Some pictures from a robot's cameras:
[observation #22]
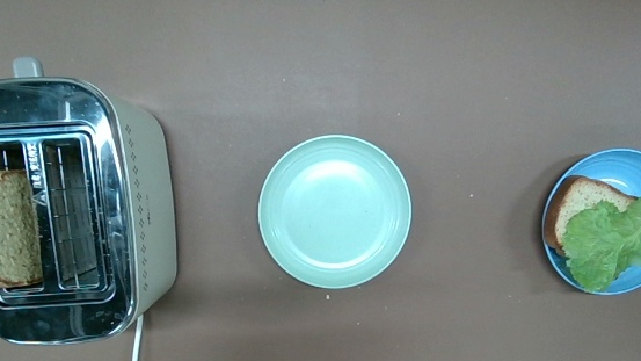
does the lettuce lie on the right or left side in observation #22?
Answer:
right
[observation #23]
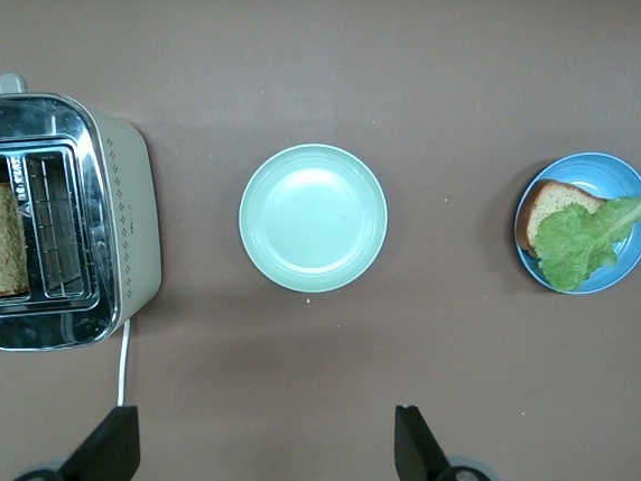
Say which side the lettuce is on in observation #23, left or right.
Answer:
right
